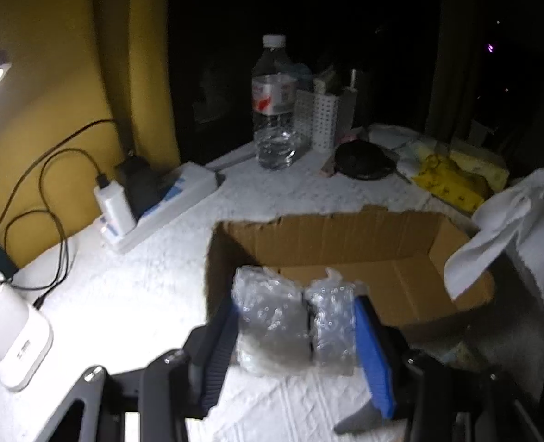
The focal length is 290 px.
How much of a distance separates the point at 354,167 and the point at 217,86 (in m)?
0.361

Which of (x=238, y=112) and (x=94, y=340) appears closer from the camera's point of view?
(x=94, y=340)

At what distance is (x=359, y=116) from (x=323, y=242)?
0.396m

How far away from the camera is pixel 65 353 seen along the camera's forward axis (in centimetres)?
21.8

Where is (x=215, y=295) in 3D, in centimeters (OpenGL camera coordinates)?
(-4.9, -6.3, -23.5)

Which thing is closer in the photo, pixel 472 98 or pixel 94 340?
pixel 94 340

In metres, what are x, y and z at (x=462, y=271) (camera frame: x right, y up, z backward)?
(0.131, -0.035, -0.163)

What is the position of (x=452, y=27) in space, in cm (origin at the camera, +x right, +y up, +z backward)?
(49.9, 56.9, -54.9)

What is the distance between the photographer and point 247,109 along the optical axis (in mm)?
630

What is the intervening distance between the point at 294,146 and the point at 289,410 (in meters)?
0.396

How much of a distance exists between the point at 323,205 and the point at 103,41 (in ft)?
1.203

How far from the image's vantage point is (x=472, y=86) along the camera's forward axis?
70.9cm

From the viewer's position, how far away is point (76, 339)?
23.3 cm

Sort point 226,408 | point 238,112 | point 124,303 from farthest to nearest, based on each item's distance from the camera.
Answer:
point 238,112, point 124,303, point 226,408

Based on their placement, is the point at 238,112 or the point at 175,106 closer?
the point at 175,106

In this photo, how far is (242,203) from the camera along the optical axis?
410 mm

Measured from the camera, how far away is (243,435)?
7.13 inches

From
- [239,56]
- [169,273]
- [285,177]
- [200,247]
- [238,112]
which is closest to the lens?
[169,273]

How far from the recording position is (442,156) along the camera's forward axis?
1.369ft

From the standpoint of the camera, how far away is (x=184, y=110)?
44.6cm

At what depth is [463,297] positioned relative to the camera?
0.824 ft

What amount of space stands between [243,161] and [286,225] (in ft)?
0.833

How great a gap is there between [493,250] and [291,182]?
0.340 m
